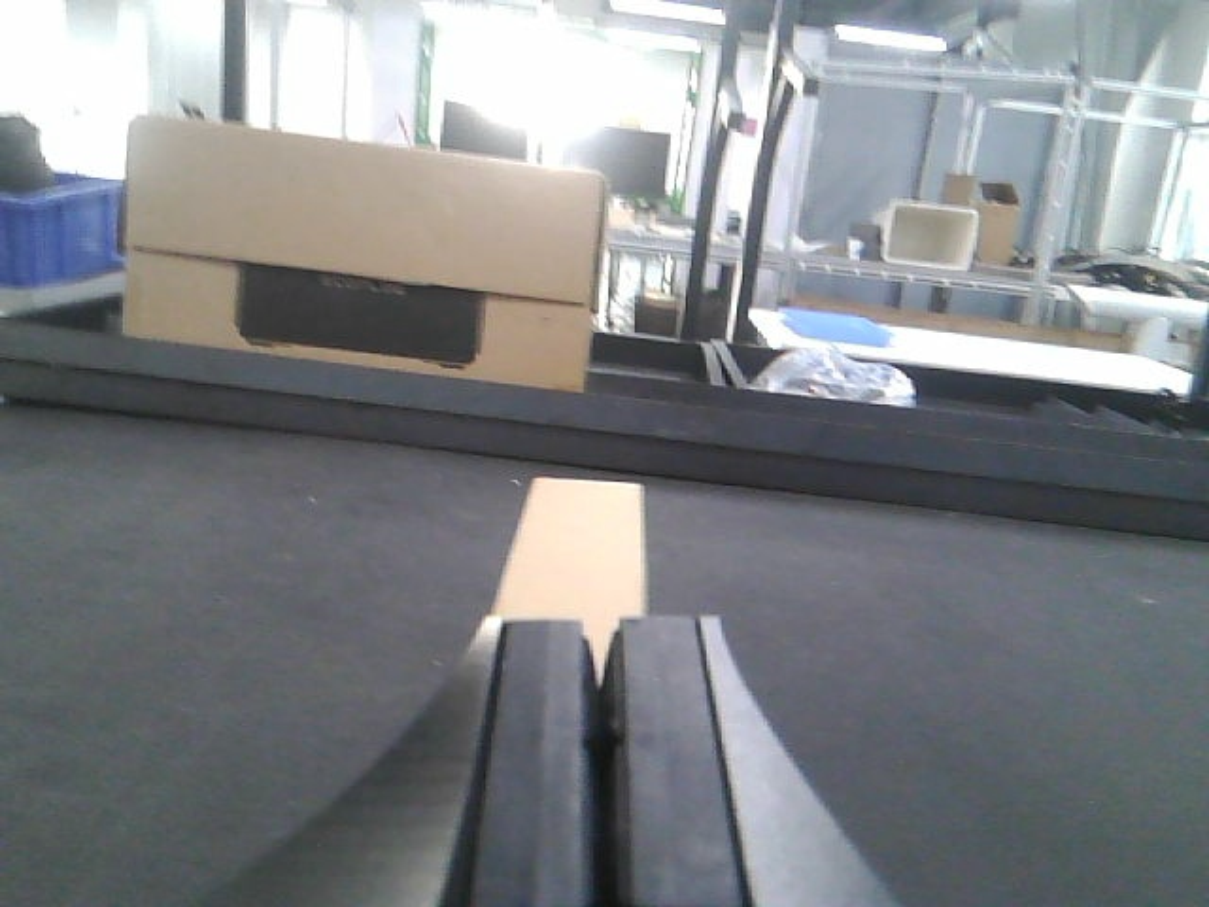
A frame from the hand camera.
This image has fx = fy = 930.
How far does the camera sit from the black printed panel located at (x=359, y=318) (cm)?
95.7 centimetres.
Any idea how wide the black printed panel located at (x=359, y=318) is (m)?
It's about 0.073 metres across.
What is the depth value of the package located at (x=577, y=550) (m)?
Looks like 0.383 metres.
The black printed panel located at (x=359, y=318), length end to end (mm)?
It comes to about 247 millimetres.
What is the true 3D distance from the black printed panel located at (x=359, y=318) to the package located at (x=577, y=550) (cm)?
The distance is about 63.7 centimetres.
